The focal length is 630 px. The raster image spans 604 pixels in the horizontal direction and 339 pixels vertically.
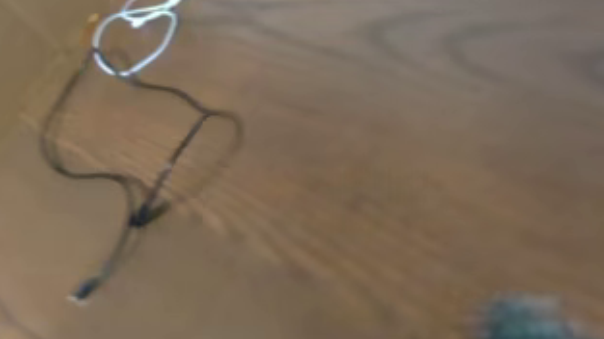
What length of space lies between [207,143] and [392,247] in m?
0.250

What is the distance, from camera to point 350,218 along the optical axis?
0.525 metres

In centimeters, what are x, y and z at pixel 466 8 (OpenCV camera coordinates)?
(14.6, -14.7, 59.5)

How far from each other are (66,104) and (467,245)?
0.605m

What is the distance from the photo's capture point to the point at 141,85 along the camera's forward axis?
30.80 inches

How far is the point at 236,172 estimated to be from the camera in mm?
616

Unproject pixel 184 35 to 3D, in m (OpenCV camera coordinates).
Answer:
(-0.155, -0.176, 0.802)

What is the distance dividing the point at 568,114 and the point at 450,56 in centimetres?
11.9

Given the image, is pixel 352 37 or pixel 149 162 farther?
pixel 149 162

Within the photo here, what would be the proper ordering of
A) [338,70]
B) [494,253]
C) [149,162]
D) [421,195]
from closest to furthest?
[494,253], [421,195], [338,70], [149,162]

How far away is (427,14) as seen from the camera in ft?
2.010

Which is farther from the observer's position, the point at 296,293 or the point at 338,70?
the point at 338,70

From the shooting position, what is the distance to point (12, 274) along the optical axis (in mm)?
694

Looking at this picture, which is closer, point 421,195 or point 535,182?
point 535,182

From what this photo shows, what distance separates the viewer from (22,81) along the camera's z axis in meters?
0.898

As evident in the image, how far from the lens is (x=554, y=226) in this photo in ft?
1.474

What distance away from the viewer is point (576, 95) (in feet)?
1.626

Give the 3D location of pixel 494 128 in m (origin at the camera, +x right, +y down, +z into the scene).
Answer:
(0.145, -0.033, 0.511)

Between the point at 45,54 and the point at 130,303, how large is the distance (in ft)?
1.656

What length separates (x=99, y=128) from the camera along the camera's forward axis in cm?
77.5

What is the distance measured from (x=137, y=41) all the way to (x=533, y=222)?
59.2cm

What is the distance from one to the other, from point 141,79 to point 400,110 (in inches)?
14.79

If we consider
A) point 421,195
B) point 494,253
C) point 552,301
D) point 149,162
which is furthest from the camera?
point 149,162
